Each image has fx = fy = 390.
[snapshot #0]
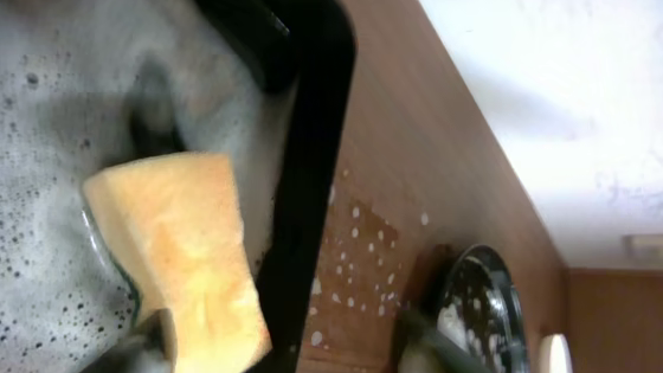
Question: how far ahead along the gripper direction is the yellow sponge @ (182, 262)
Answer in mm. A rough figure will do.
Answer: 47

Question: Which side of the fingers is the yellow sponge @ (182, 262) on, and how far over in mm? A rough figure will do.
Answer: left by 37

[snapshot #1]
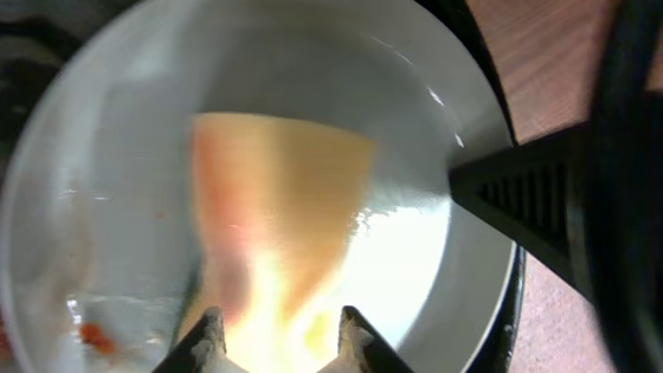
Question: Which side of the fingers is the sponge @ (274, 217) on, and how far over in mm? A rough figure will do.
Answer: left by 3

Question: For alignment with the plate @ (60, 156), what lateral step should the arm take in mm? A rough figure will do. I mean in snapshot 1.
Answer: left by 71

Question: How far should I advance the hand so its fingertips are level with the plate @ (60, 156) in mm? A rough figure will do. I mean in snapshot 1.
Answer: 43

